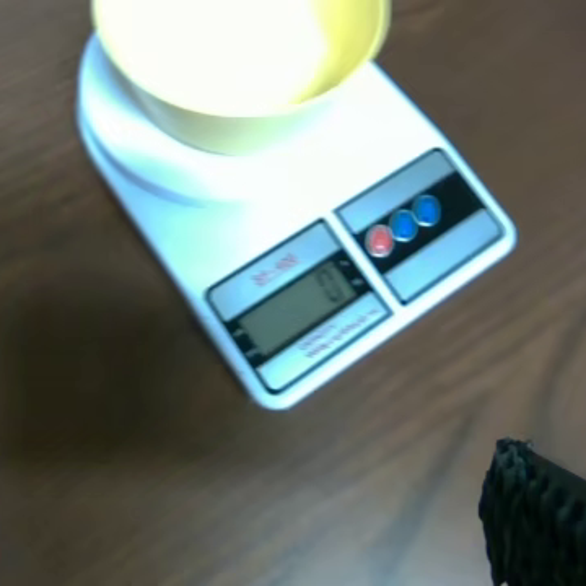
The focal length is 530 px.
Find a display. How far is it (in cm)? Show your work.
Location: (321, 292)
Opposite edges: (251, 338), (344, 277)
Apparent size = sqrt((344 - 251)**2 + (338 - 277)**2) = 111 px
Real size ~ 5.1 cm
Depth = focal length * real size / apparent size = 530 * 5.1 / 111 = 24.4 cm
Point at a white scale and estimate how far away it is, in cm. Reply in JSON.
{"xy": [318, 236], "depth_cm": 24.5}
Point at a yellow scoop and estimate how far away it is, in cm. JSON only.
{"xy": [233, 64], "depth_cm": 24.7}
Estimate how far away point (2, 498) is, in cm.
22.3
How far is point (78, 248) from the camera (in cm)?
26.3
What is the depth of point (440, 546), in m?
0.221
